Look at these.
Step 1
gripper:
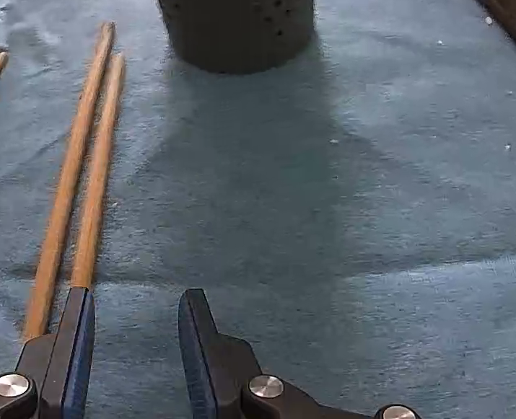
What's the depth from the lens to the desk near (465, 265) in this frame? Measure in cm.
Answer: 14.6
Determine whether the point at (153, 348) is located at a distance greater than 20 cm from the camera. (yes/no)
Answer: no
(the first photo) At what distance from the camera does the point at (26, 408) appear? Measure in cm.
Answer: 6.7
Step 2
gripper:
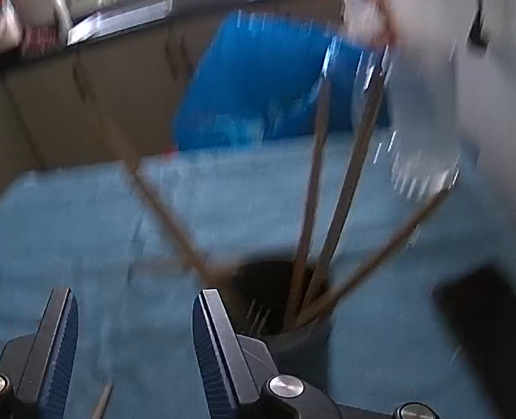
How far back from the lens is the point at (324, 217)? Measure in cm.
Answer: 48.5
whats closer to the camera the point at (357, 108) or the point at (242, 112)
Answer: point at (357, 108)
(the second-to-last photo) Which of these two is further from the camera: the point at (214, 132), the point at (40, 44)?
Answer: point at (40, 44)
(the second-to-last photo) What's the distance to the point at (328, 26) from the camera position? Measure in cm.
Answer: 20.7
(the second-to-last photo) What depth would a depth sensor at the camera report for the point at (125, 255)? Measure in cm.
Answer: 15.4
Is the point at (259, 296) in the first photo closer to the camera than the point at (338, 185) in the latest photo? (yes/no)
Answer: yes
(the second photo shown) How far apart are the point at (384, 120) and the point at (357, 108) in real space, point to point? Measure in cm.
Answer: 23.6
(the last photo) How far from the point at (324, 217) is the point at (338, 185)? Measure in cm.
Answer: 6.2
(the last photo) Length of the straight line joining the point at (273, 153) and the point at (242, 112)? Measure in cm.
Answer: 26.0
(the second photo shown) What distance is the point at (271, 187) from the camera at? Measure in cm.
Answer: 54.9
